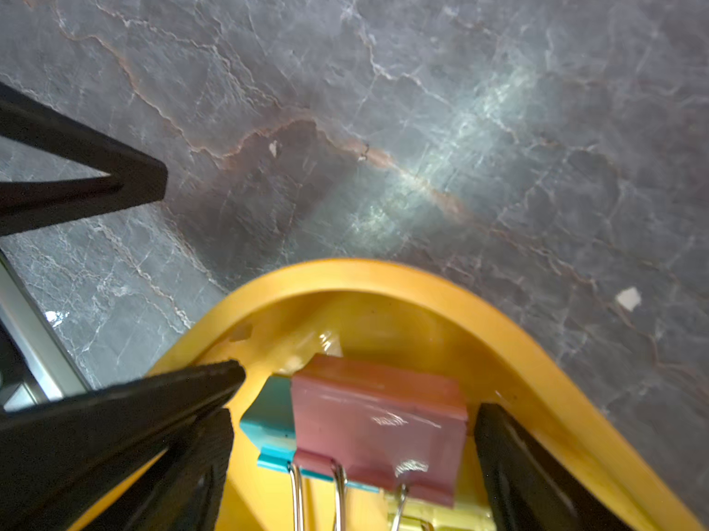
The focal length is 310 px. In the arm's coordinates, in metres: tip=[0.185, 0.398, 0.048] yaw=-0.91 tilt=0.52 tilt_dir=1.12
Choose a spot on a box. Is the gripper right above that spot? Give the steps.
Box: at (358, 270)
Going straight down, the gripper lands at: (351, 426)
Gap right in the image ≈ 0.008 m
Gap up in the image ≈ 0.047 m
Image right, in the arm's axes = (cos(yaw), sin(yaw)) = (cos(-0.91), sin(-0.91)) = (0.614, -0.790)
Image up, in the arm's axes = (-sin(yaw), cos(yaw)) = (0.790, 0.614)
Move = gap right × image right + gap up × image up = 0.008 × (0.614, -0.790) + 0.047 × (0.790, 0.614) = (0.042, 0.023) m
New position = tip + move = (0.185, 0.398) + (0.042, 0.023) = (0.227, 0.421) m
Distance to move = √(0.042² + 0.023²) = 0.048 m
Lined up (within 0.02 m)? 0.048 ≥ 0.02, so no
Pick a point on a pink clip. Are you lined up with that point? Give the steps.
Pink clip: at (379, 423)
Going straight down, the gripper lands at: (351, 426)
Gap right in the image ≈ 0.008 m
Gap up in the image ≈ 0.002 m
Image right, in the arm's axes = (cos(yaw), sin(yaw)) = (cos(-0.91), sin(-0.91)) = (0.614, -0.790)
Image up, in the arm's axes = (-sin(yaw), cos(yaw)) = (0.790, 0.614)
Move = gap right × image right + gap up × image up = 0.008 × (0.614, -0.790) + 0.002 × (0.790, 0.614) = (0.006, -0.005) m
New position = tip + move = (0.185, 0.398) + (0.006, -0.005) = (0.191, 0.393) m
Distance to move = √(0.006² + (-0.005)²) = 0.008 m
Lined up (within 0.02 m)? 0.008 < 0.02, so yes
